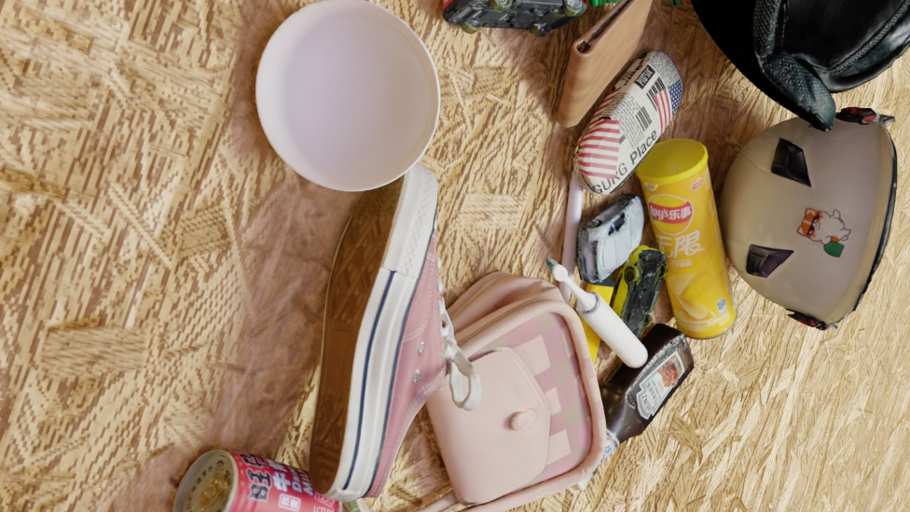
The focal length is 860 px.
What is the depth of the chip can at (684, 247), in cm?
88.3
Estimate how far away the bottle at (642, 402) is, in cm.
89.5
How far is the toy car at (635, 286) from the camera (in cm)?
86.8
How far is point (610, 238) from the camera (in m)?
0.789
